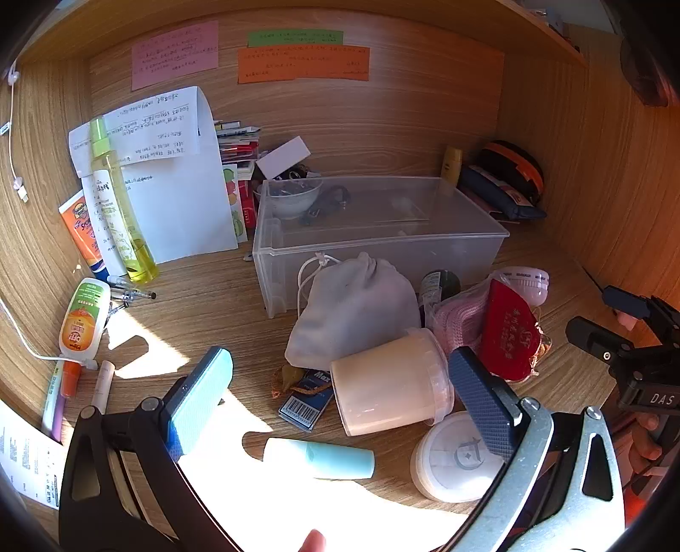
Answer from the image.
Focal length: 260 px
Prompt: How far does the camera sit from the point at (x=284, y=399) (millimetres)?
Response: 180 millimetres

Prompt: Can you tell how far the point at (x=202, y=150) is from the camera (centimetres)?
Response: 23.2 centimetres

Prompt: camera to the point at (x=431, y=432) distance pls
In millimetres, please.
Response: 136 millimetres

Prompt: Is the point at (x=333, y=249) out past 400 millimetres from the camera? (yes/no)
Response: No

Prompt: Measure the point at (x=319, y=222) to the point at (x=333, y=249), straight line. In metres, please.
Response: 0.174 metres

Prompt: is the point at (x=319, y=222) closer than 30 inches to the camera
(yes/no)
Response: Yes

